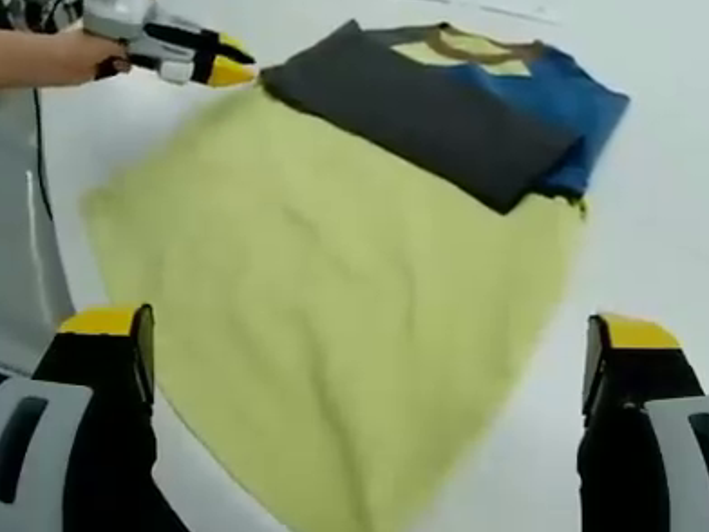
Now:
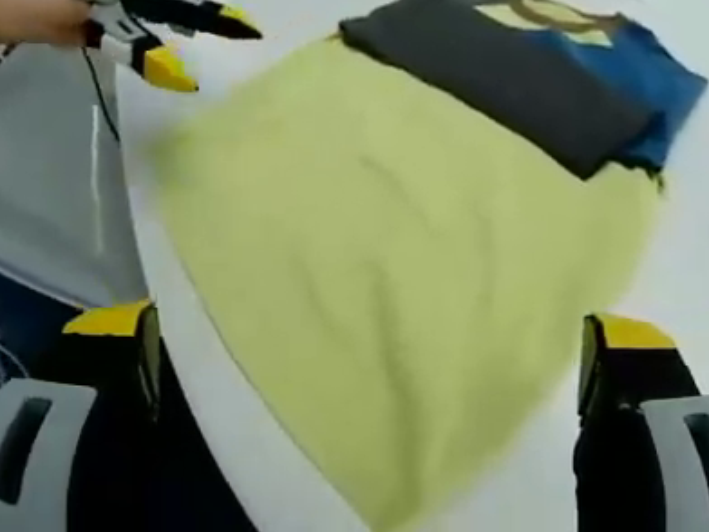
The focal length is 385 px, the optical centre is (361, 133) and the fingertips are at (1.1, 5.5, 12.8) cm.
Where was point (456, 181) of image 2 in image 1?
[375, 227]
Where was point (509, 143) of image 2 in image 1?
[425, 183]
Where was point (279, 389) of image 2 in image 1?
[222, 438]
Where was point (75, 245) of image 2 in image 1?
[15, 316]
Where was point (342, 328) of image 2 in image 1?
[277, 374]
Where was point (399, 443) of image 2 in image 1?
[345, 479]
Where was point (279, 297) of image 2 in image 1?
[214, 350]
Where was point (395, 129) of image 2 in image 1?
[313, 178]
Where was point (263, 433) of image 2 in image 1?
[211, 480]
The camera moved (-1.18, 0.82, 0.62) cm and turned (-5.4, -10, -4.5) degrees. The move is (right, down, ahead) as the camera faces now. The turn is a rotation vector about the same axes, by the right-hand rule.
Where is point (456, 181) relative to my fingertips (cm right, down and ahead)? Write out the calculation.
Match in image 1: (375, 227)
Lens distortion: too large to triangulate
Estimated depth ≈ 22.4 cm
Right of the camera ≈ 5.7 cm
Down from the camera ≈ 2.9 cm
Offset = (right, down, depth) - fingertips = (5.7, 2.9, 22.4) - (1.1, 5.5, 12.8) = (4.6, -2.6, 9.6) cm
If I closed now, would that point be between the fingertips? no
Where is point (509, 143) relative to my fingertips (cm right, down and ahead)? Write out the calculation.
Match in image 1: (425, 183)
Lens distortion: too large to triangulate
Estimated depth ≈ 23.6 cm
Right of the camera ≈ 9.5 cm
Down from the camera ≈ 0.7 cm
Offset = (right, down, depth) - fingertips = (9.5, 0.7, 23.6) - (1.1, 5.5, 12.8) = (8.4, -4.8, 10.8) cm
If I closed now, would that point be between the fingertips? no
